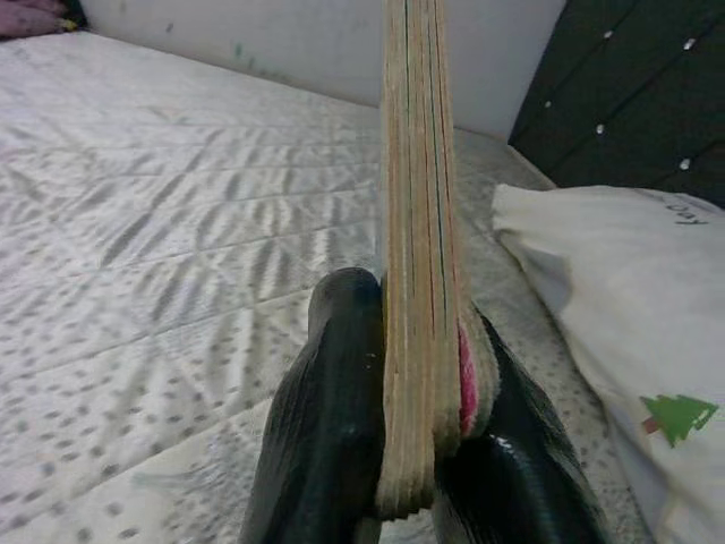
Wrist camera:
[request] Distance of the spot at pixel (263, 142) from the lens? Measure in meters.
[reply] 0.860m.
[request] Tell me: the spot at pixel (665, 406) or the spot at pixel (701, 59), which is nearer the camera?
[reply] The spot at pixel (665, 406).
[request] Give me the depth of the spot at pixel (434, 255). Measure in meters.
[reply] 0.072m.
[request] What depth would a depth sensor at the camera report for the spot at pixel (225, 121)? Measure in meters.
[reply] 0.907m.
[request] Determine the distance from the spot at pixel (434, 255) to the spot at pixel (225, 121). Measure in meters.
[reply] 0.928m.
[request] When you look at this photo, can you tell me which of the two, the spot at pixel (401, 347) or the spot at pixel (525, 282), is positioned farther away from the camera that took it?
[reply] The spot at pixel (525, 282).
